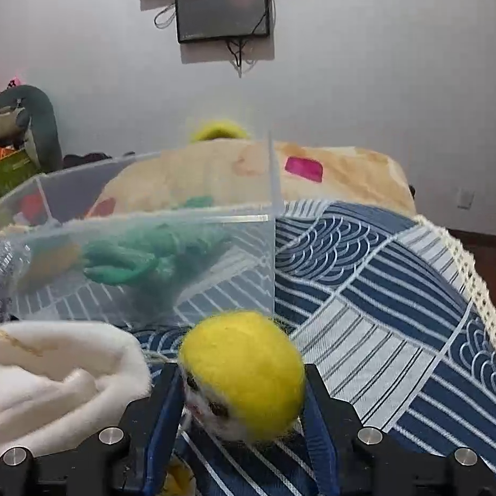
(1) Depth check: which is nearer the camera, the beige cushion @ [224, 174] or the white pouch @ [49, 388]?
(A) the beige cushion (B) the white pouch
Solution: B
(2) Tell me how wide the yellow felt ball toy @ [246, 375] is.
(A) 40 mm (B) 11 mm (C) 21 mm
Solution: A
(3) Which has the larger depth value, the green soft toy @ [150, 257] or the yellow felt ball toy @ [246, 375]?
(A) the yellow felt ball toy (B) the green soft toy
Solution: B
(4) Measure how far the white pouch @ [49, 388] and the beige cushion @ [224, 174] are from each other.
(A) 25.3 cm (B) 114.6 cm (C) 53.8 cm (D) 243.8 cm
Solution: A
